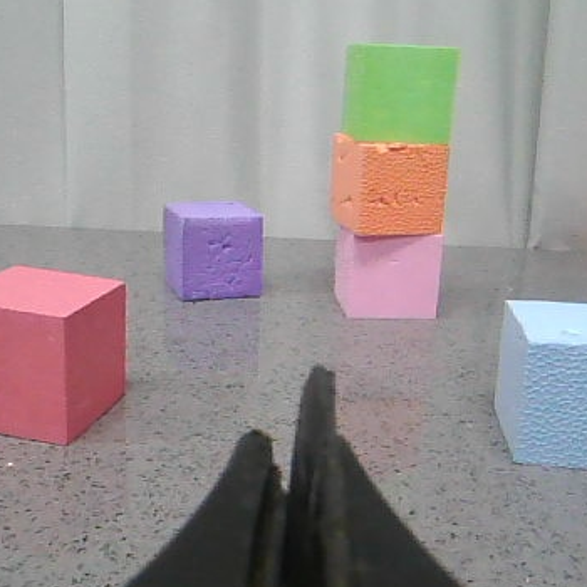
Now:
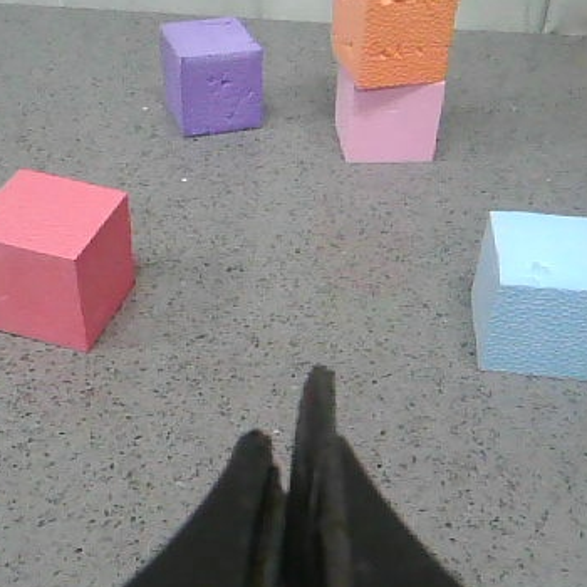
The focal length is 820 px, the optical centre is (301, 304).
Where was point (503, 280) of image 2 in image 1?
[532, 342]
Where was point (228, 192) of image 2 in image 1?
[228, 335]
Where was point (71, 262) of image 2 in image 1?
[60, 322]
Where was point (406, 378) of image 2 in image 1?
[433, 468]
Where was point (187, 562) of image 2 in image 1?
on the gripper
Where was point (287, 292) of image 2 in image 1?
[293, 403]
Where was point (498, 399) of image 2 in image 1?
[543, 487]
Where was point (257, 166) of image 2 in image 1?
[257, 320]
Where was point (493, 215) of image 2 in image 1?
[510, 303]
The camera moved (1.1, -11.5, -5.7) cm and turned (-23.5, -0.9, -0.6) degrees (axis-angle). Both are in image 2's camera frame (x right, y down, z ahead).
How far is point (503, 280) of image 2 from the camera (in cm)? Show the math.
Same point in image 1: (532, 342)
Lens distortion: small
Corrected for the turn = (532, 342) rotated by (23.5, 0.9, 0.6) degrees = (564, -6)
Disparity in y = -6 − 280 = -286 px
Pixels from centre = -6 − 304 = -310 px
Depth = (focal length × move down − pixels from centre × move ahead) / disparity = (820 × (-11.5) − (-310) × (-5.7)) / (-286) = (-9430 − 1767) / (-286) = -11197 / (-286) = 39.2 cm
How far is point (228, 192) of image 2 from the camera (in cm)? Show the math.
Same point in image 1: (228, 335)
Lens distortion: small
Corrected for the turn = (228, 335) rotated by (23.5, 0.9, 0.6) degrees = (238, -17)
Disparity in y = -17 − 192 = -209 px
Pixels from centre = -17 − 304 = -321 px
Depth = (focal length × move down − pixels from centre × move ahead) / disparity = (820 × (-11.5) − (-321) × (-5.7)) / (-209) = (-9430 − 1829.7) / (-209) = -11259.7 / (-209) = 53.9 cm
